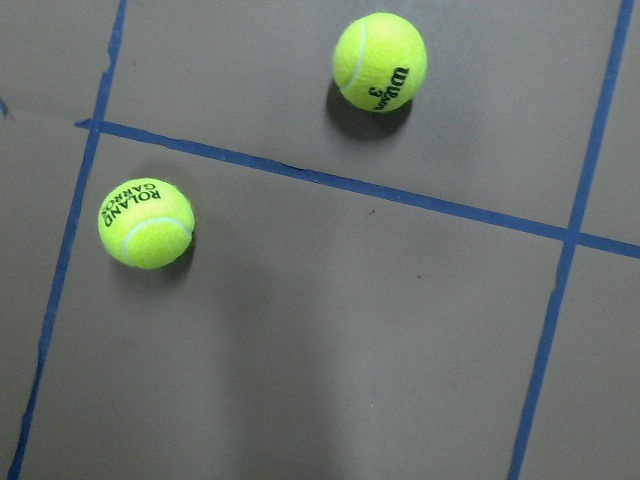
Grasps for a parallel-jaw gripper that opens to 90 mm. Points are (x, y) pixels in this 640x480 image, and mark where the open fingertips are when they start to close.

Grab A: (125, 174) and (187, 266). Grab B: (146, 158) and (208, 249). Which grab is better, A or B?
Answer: A

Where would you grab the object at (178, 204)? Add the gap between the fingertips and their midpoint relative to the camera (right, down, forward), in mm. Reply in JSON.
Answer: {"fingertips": [[147, 281], [153, 166]], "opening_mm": 88, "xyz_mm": [-130, -11, 352]}

